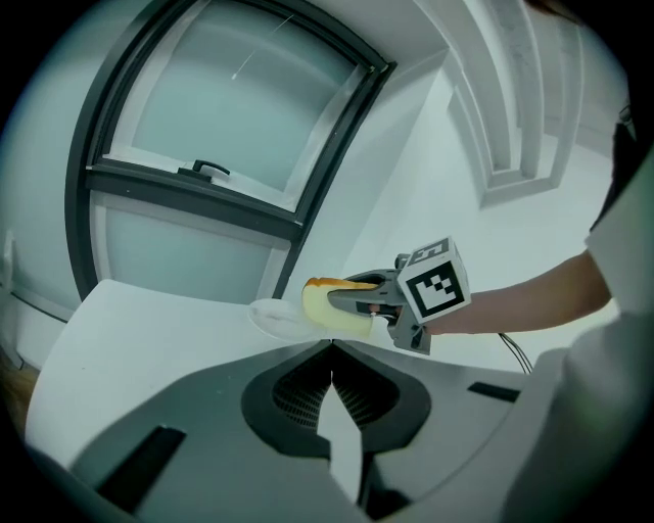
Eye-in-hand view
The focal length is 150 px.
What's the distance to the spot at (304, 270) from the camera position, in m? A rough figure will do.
Approximately 0.55 m.
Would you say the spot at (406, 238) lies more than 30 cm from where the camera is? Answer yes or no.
yes
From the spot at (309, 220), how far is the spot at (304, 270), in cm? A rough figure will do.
It's about 19 cm.
